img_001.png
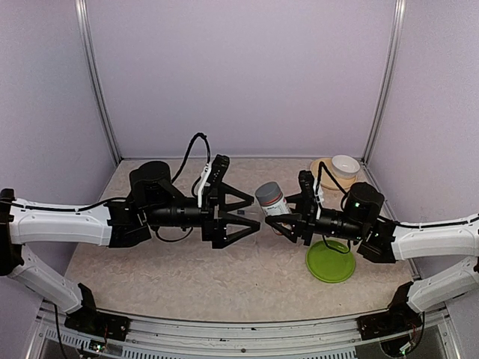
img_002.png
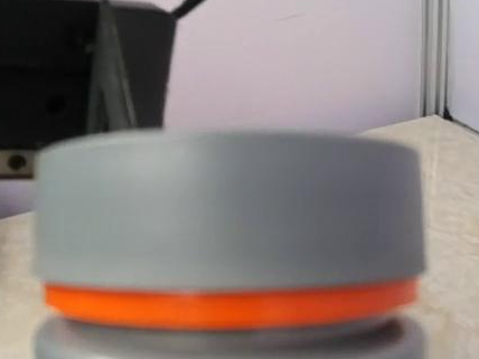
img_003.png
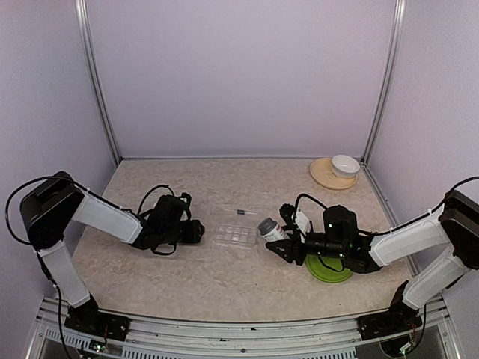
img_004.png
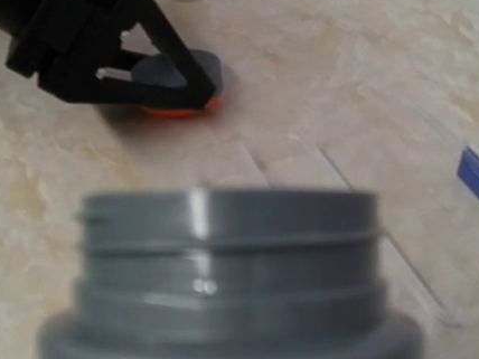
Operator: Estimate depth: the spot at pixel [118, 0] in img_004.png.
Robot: 9.8 in.
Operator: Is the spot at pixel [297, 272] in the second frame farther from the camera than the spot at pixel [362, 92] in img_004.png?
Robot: No.
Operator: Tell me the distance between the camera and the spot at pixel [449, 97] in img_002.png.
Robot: 35.7 in.
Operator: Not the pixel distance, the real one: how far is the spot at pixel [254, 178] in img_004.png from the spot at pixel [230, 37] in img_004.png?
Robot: 5.5 in.
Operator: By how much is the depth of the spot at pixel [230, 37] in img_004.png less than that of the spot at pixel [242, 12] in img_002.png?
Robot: 14.7 in.
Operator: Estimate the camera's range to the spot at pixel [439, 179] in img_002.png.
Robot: 27.1 in.
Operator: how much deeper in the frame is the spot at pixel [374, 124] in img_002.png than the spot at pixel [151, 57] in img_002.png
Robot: 30.7 in.
